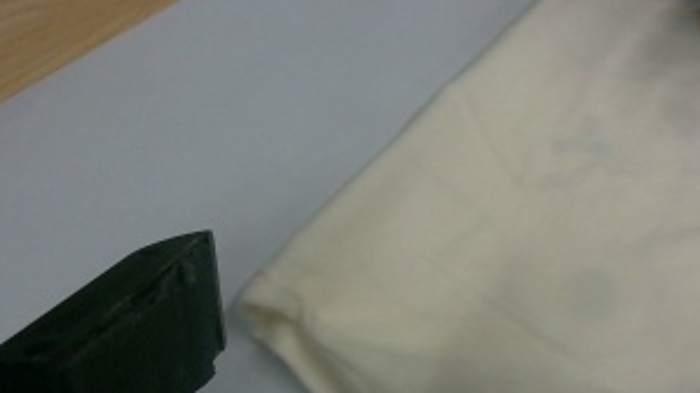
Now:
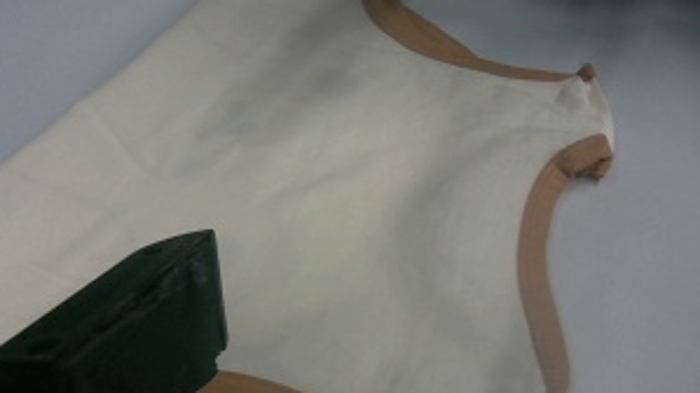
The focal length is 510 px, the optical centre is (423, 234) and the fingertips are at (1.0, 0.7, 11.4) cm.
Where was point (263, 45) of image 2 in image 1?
[609, 57]
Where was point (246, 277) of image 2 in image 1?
[629, 325]
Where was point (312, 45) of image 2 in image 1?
[658, 67]
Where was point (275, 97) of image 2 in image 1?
[627, 120]
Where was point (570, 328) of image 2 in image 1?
out of view
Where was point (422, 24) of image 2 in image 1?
out of view
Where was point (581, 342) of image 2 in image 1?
out of view
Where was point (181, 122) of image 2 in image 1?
[538, 128]
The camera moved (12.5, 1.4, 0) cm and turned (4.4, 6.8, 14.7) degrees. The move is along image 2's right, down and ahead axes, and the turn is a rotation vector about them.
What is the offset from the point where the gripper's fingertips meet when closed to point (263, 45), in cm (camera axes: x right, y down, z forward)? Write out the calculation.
Same point in image 1: (609, 57)
Lens distortion: small
Corrected for the turn = (609, 57) rotated by (-4.4, -6.8, -14.7) degrees = (497, 73)
Disparity in x = 497 - 263 = 234 px
Pixels from centre = 497 - 423 = 74 px
Depth = (focal length * move right - pixels from centre * move ahead) / disparity = (510 * 12.5 - 74 * 0) / 234 = (6375 - 0) / 234 = 6375 / 234 = 27.2 cm
Right of the camera ~ -8.7 cm
Down from the camera ~ -10.2 cm
From the fingertips = (right, down, depth) - fingertips = (-8.7, -10.2, 27.2) - (1.0, 0.7, 11.4) = (-9.7, -10.9, 15.8) cm
Between the fingers? no
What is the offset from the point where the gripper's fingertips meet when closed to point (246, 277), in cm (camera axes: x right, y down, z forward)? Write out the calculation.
Same point in image 1: (629, 325)
Lens distortion: small
Corrected for the turn = (629, 325) rotated by (-4.4, -6.8, -14.7) degrees = (585, 314)
Disparity in x = 585 - 246 = 339 px
Pixels from centre = 585 - 423 = 162 px
Depth = (focal length * move right - pixels from centre * move ahead) / disparity = (510 * 12.5 - 162 * 0) / 339 = (6375 - 0) / 339 = 6375 / 339 = 18.8 cm
Right of the camera = (x - centre x) * depth / focal length = (246 - 423) * 18.8 / 510 = -6.5 cm
Down from the camera = (y - centre y) * depth / focal length = (277 - 234) * 18.8 / 510 = 1.6 cm
From the fingertips = (right, down, depth) - fingertips = (-6.5, 1.6, 18.8) - (1.0, 0.7, 11.4) = (-7.5, 0.9, 7.4) cm
Between the fingers? no
